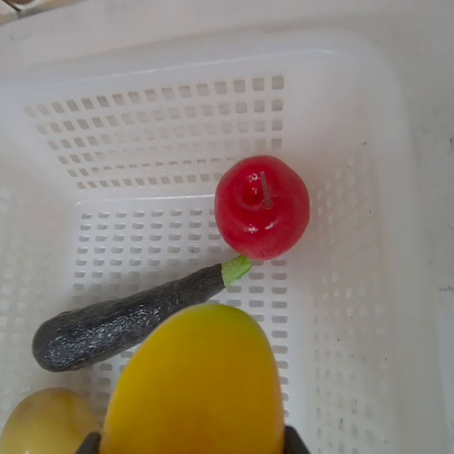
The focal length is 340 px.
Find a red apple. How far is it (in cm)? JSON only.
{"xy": [262, 192], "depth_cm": 20.6}
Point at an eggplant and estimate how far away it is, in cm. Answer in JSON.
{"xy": [79, 338], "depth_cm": 22.7}
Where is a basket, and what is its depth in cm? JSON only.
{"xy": [79, 165], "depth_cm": 25.9}
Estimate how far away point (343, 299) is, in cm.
18.2
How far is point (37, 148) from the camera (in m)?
0.245
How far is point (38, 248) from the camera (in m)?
0.266
